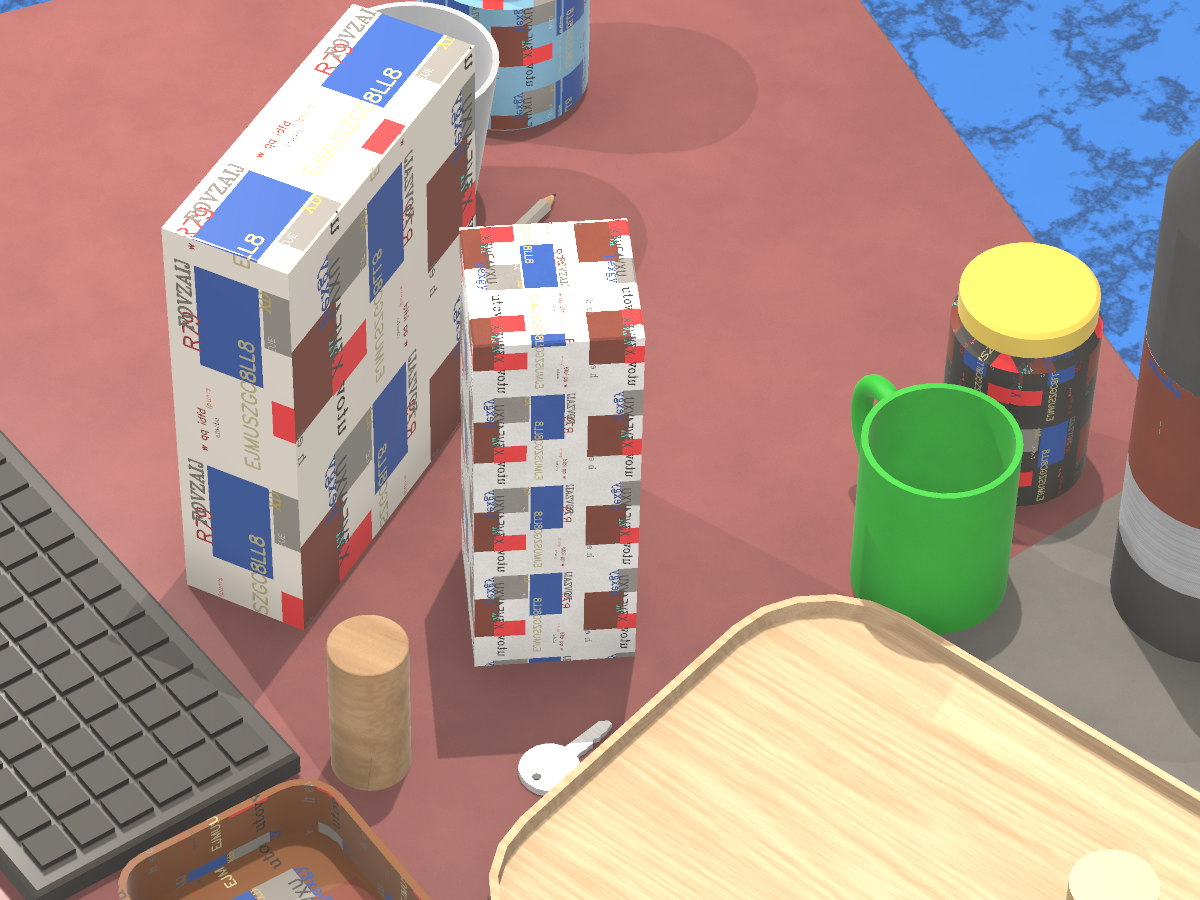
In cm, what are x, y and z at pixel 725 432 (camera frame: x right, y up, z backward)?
(5.7, 0.8, -204.9)

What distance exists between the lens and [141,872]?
1831 mm

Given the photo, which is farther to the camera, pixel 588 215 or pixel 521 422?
pixel 588 215

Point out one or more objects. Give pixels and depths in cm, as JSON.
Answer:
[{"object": "key", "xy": [557, 759], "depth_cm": 190.5}, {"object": "box", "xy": [550, 439], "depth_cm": 185.0}]

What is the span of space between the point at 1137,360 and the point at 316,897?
1251 mm

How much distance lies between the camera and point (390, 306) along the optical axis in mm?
1921

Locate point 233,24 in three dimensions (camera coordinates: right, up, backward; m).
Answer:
(-0.183, 0.212, -2.244)

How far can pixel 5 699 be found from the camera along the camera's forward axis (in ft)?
6.265

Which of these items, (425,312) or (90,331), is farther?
(90,331)

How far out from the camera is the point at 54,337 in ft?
6.841

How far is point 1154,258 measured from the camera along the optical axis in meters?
3.053

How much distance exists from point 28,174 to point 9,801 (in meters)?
0.408

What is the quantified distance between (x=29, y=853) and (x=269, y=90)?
1.647 feet

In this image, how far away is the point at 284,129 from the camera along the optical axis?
1.867 m

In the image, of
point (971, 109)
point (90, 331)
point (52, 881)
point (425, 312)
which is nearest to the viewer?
point (52, 881)

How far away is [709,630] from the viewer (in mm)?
1963

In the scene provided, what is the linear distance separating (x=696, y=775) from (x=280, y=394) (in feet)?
0.785

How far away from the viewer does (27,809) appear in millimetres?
1863
